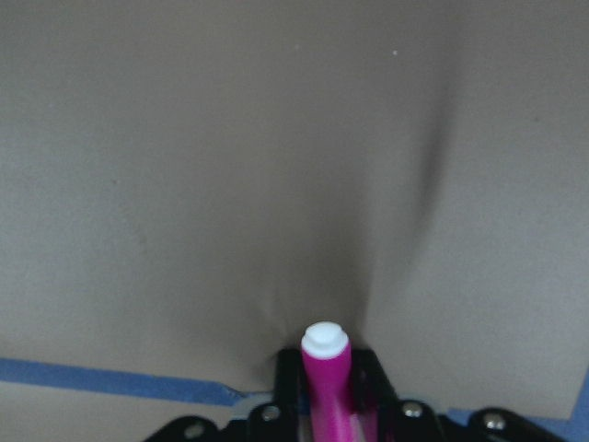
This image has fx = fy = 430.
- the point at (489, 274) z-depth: 5.6 inches
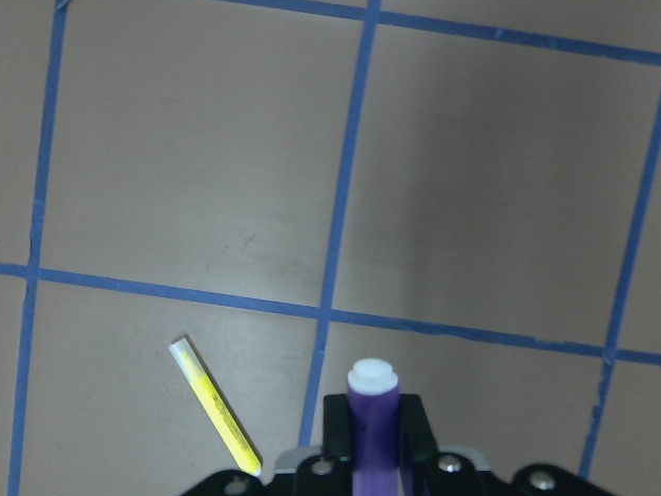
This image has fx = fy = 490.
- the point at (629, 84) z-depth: 15.0 inches
